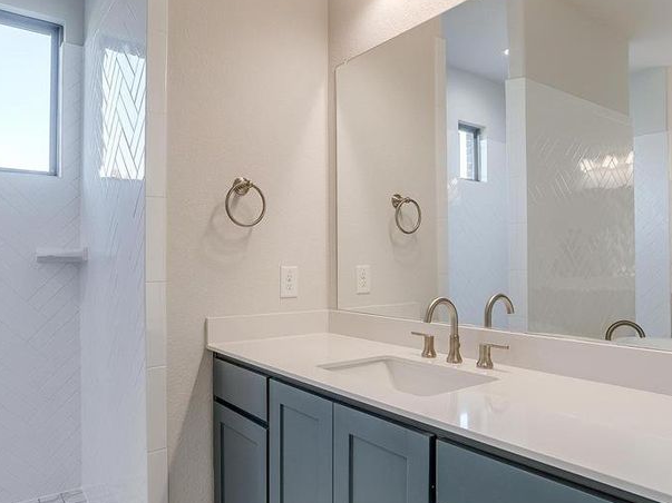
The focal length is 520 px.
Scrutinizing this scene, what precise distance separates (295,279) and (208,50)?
918 mm

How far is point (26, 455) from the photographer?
2.43 m

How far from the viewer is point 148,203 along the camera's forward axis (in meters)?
1.73

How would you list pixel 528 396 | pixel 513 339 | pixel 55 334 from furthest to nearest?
1. pixel 55 334
2. pixel 513 339
3. pixel 528 396

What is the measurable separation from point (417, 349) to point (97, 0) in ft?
6.91

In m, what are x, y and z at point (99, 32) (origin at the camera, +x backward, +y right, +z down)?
(-2.35, -1.06, -0.97)

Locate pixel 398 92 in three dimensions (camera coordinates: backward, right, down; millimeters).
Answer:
(-2021, 233, -597)

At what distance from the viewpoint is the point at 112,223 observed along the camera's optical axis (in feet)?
6.84

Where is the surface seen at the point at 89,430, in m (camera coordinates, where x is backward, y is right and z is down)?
(-2.44, -1.20, 0.87)

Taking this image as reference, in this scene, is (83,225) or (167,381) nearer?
(167,381)

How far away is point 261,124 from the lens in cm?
205

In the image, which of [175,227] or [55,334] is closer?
[175,227]

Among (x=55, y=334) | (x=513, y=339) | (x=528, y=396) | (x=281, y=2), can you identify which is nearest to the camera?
(x=528, y=396)

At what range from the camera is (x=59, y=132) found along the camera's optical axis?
2.63m

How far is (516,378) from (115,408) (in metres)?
1.55

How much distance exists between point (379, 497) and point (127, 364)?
1.15 metres

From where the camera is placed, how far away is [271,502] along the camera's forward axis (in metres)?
1.52

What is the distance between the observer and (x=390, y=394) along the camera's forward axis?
1202 mm

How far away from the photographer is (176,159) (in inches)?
71.6

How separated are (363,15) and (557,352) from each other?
4.81 ft

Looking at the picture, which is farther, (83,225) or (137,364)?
(83,225)

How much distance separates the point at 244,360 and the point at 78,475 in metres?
1.62

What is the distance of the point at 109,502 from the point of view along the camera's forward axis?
2.10m
